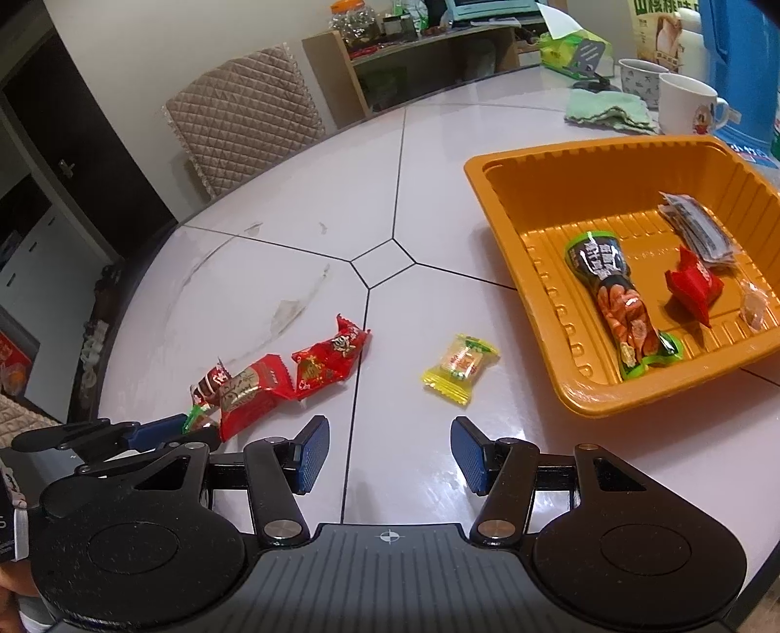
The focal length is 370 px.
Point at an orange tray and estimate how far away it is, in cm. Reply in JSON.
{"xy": [512, 233], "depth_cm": 19.3}
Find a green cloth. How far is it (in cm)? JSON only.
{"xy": [609, 112], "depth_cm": 33.8}
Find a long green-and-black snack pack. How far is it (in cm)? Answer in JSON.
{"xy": [614, 302], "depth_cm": 19.3}
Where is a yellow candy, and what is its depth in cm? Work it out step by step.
Location: (461, 365)
Edge pixels: (441, 395), (477, 338)
Size in pixels = sqrt((477 - 441)^2 + (395 - 338)^2) = 67 px
Physical size: about 4.3 cm
Distance = focal length * physical size / size in pixels = 370 * 4.3 / 67 = 23.7 cm
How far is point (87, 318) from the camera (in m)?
1.892
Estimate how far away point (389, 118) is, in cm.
53.1
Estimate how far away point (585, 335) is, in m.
0.212
